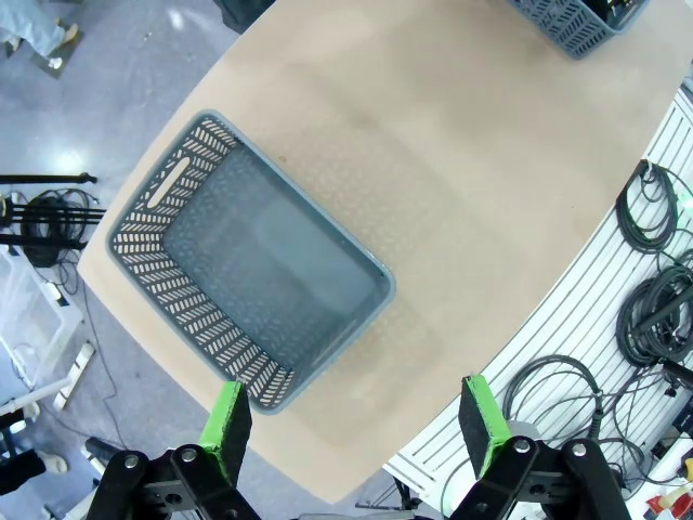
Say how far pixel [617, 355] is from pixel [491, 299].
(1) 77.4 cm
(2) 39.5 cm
2
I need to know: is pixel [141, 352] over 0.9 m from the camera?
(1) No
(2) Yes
2
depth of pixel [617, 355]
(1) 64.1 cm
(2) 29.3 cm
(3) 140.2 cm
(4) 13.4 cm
1
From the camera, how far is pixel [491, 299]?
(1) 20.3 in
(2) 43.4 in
1
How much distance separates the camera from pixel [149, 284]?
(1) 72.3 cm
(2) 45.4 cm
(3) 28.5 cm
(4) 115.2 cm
2
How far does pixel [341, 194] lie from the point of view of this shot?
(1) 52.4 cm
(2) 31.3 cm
1
